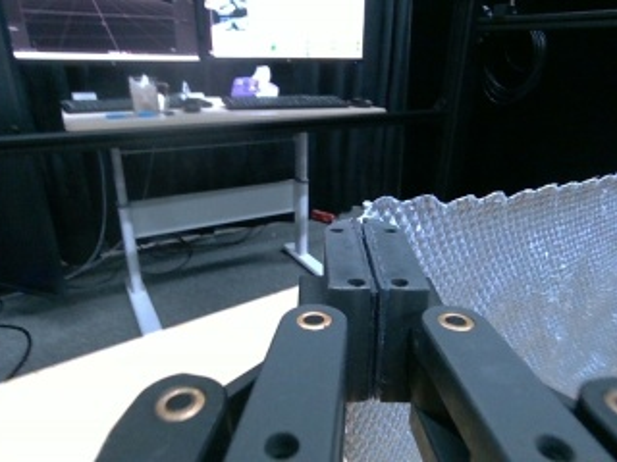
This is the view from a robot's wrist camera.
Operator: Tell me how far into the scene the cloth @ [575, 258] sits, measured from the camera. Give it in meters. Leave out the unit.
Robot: 0.182
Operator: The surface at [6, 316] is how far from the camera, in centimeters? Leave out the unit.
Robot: 154.1
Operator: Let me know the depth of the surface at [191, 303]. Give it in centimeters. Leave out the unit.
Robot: 162.3
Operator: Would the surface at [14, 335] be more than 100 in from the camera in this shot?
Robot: No.
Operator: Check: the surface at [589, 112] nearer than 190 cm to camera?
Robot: Yes.
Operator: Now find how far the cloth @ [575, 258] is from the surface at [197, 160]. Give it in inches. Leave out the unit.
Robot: 75.9
